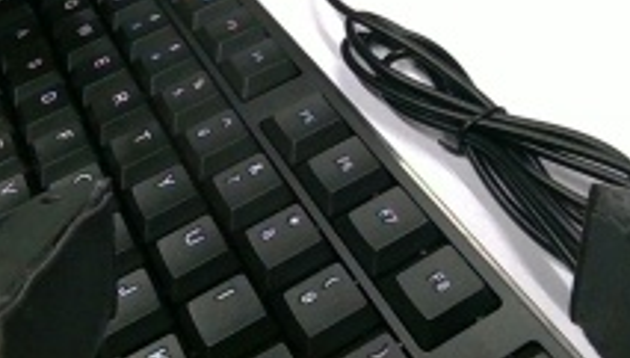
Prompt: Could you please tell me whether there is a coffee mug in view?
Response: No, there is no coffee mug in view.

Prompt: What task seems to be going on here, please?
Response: Possibly handling or pressing a keyboard.

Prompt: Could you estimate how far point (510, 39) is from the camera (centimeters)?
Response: About 21.2 cm from the camera.

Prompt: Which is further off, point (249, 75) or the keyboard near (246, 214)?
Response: Point (249, 75), by depth.

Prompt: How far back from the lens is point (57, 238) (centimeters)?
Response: Estimated at 7.3 cm.

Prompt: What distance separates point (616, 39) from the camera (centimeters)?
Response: 20.6 cm.

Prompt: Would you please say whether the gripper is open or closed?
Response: It is open.

